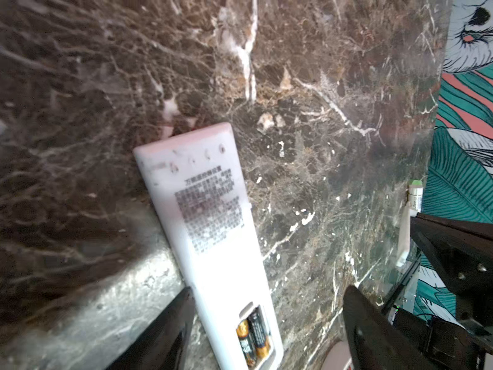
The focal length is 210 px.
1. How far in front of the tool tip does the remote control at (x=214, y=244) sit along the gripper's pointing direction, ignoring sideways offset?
About 3 cm.
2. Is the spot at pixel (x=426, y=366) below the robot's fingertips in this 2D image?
Yes.
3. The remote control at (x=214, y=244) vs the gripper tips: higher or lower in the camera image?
Higher.
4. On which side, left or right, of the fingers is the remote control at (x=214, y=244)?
Left.
